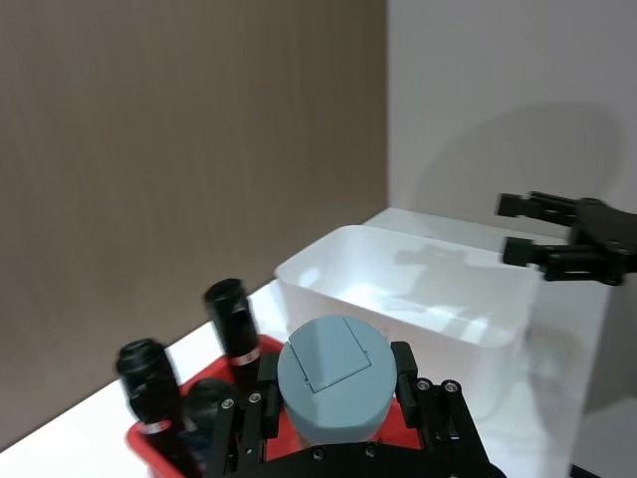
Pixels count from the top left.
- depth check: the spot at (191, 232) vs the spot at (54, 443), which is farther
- the spot at (191, 232)
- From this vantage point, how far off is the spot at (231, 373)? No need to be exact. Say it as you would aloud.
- four hundred twelve millimetres
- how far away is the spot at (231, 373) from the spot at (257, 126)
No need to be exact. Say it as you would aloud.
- three hundred eighty millimetres
